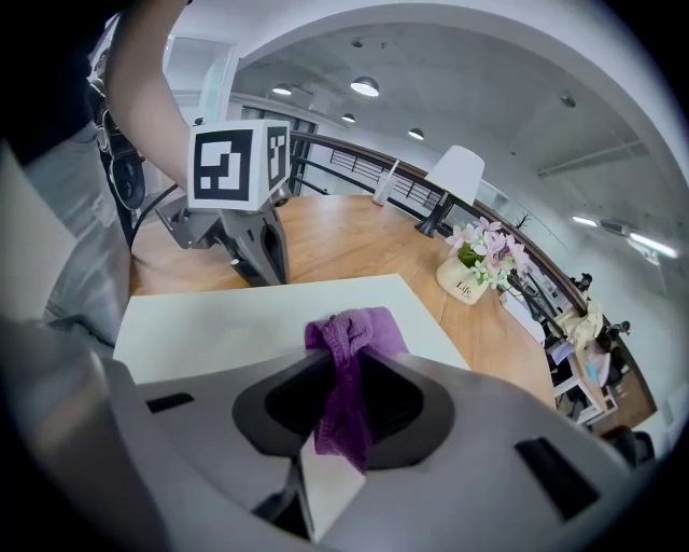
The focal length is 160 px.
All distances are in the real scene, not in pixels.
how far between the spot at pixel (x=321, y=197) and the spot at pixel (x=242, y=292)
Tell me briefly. 52.0 centimetres or so.
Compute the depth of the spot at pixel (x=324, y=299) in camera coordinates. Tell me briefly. About 16.5 centimetres from the camera.
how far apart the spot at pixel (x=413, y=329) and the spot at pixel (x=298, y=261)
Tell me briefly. Estimated: 21.3 centimetres.
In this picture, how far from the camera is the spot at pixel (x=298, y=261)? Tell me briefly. I'd estimate 28.3 centimetres.
